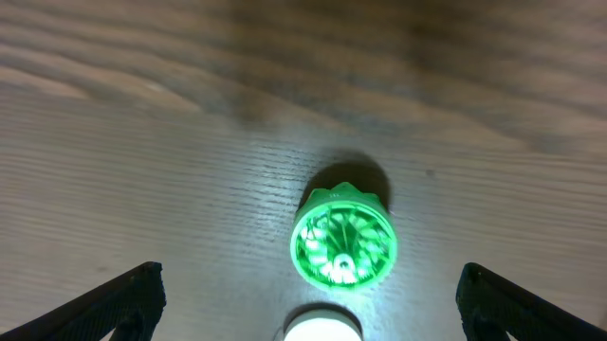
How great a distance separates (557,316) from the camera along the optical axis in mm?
64

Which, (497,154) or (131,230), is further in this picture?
(131,230)

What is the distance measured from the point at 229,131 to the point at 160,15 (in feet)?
0.200

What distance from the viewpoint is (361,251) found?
141mm

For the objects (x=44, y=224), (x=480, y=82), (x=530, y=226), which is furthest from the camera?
(x=44, y=224)

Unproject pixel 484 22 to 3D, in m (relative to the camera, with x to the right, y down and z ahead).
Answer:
(0.078, -0.065, 0.133)

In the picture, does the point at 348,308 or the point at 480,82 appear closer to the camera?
the point at 480,82

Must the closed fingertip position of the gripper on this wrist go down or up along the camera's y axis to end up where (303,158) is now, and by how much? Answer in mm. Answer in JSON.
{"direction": "up", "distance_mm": 40}

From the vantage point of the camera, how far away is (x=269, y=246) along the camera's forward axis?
17.6cm

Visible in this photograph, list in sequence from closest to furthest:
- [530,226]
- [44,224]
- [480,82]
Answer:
[480,82] < [530,226] < [44,224]

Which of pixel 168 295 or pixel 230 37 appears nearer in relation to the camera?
pixel 230 37

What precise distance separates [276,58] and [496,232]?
146mm

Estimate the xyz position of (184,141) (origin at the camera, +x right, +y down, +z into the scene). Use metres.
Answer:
(-0.063, -0.015, 0.160)

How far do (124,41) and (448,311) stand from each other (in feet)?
0.748

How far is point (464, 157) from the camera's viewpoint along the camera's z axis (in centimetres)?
15.3

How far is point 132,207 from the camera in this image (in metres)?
0.175

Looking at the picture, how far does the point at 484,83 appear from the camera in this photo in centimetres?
14.1

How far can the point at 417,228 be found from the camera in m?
0.166

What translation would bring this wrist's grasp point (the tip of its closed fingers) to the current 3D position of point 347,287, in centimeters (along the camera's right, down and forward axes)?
(2.1, 2.3, 5.5)

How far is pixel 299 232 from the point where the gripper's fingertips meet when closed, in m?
0.049

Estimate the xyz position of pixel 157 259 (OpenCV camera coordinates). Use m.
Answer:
(-0.089, 0.053, 0.184)

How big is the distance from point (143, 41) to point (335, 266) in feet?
0.459

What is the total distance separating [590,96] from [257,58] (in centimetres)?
15.4

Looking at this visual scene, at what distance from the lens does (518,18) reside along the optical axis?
13.2 centimetres

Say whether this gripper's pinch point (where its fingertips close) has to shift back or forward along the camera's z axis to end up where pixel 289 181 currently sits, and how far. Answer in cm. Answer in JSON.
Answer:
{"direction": "forward", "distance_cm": 6.8}

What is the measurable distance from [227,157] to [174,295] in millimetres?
100

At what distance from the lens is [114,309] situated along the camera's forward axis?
0.244ft
